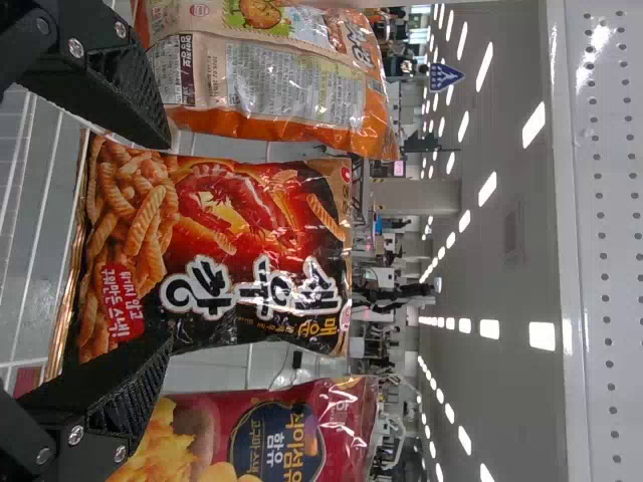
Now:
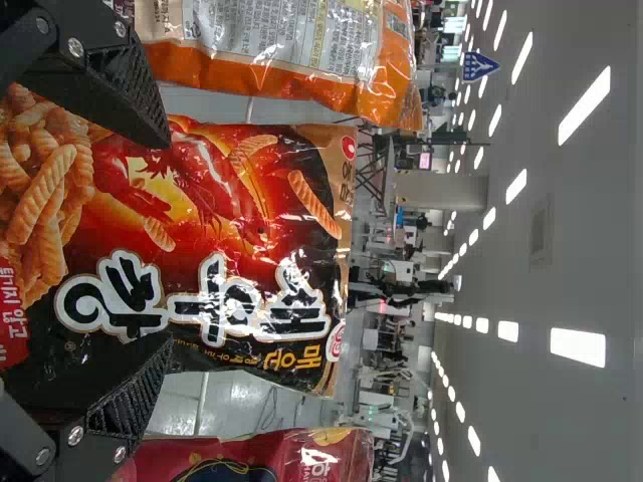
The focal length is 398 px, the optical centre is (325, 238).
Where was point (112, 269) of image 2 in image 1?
[196, 269]
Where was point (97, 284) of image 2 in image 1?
[187, 280]
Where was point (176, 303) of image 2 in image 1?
[240, 290]
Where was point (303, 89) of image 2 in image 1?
[312, 136]
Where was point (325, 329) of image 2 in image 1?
[338, 306]
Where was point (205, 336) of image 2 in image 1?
[259, 313]
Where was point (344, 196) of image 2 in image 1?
[345, 210]
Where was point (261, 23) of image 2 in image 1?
[282, 92]
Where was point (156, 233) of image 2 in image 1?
[223, 243]
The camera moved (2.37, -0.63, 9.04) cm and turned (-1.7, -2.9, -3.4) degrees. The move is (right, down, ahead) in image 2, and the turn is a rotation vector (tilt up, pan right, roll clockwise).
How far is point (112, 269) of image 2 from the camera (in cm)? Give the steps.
In image 1: (196, 269)
Lens distortion: small
Corrected for the turn = (196, 269) rotated by (1.7, 2.9, 3.4) degrees = (217, 250)
Shift in x = 217 - 112 = 105 px
Pixels from centre = 217 - 325 = -108 px
Depth = (focal length · move right - pixels from centre · move ahead) / shift = (398 · 2.37 - (-108) · 9.04) / 105 = (943.26 - (-976.32)) / 105 = 1919.58 / 105 = 18.3 cm
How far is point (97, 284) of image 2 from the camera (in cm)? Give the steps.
In image 1: (187, 280)
Lens distortion: small
Corrected for the turn = (187, 280) rotated by (1.7, 2.9, 3.4) degrees = (208, 260)
Shift in x = 208 - 97 = 111 px
Pixels from centre = 208 - 325 = -117 px
Depth = (focal length · move right - pixels from centre · move ahead) / shift = (398 · 2.37 - (-117) · 9.04) / 111 = (943.26 - (-1057.68)) / 111 = 2000.94 / 111 = 18.0 cm
